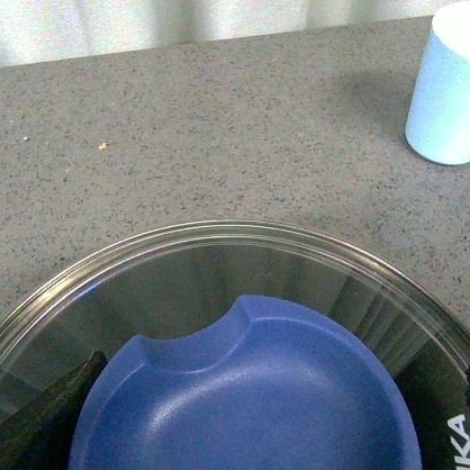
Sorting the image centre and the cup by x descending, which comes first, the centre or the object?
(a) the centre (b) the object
b
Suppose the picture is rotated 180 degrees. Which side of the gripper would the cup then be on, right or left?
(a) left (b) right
a
